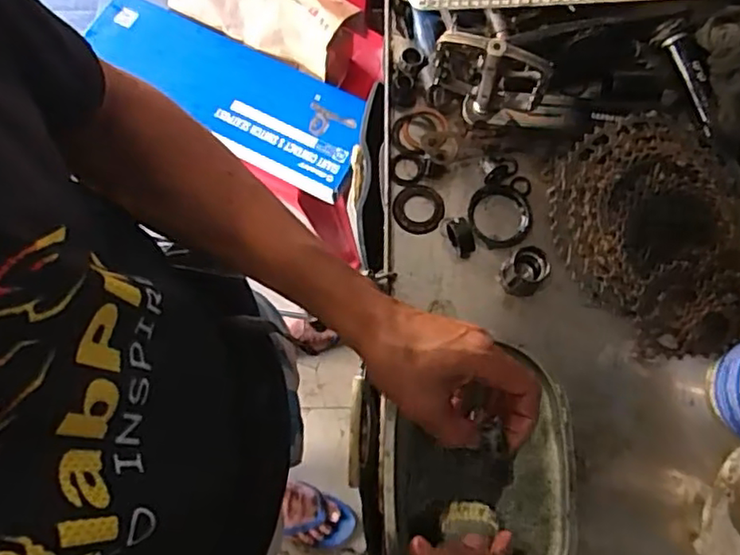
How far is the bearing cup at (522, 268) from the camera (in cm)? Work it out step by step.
Edge pixels: (525, 245), (525, 298)
True span: about 4.7 cm
Apparent span = 298 - 245 = 53 px
Focal length: about 620 px
Depth = focal length * true span / apparent span = 620 * 4.7 / 53 = 55.0 cm
